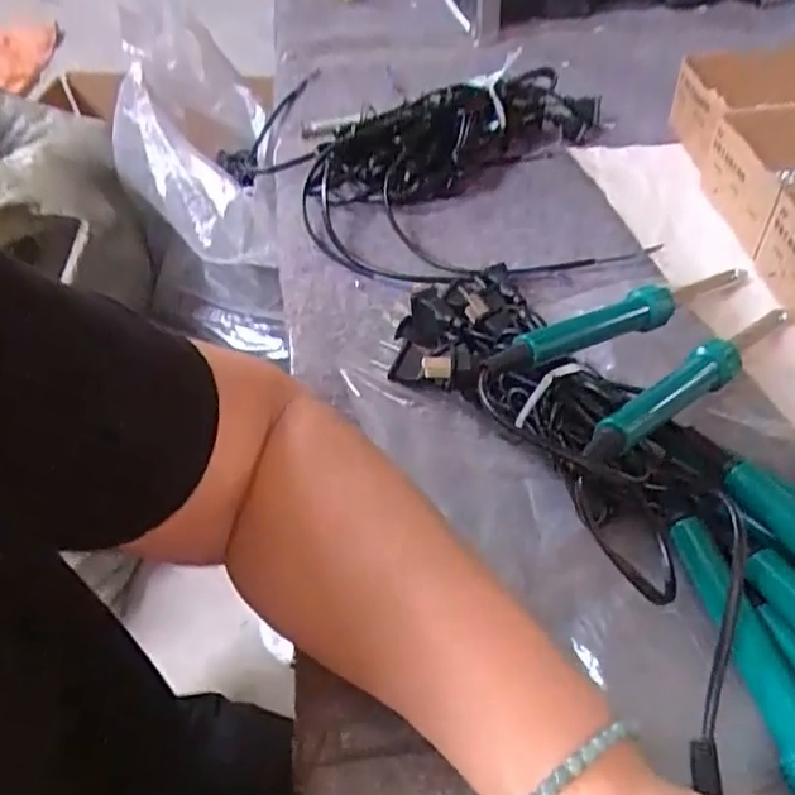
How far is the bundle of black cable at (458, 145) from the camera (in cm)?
54.4
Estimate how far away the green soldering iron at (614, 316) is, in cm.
38.8
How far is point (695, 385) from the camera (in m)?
0.35
